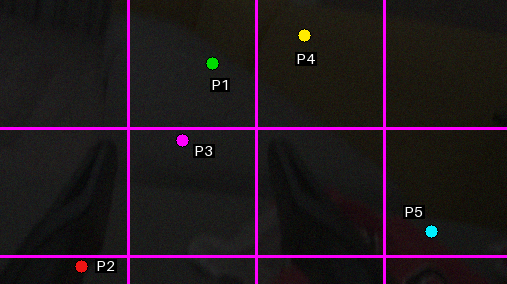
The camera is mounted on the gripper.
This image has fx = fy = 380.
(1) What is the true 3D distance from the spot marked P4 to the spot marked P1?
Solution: about 342 mm
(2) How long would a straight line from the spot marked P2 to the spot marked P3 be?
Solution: about 580 mm
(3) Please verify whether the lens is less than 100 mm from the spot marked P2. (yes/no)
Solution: yes
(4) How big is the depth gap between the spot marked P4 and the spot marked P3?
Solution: about 742 mm
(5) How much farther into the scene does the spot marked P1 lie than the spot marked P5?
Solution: about 812 mm
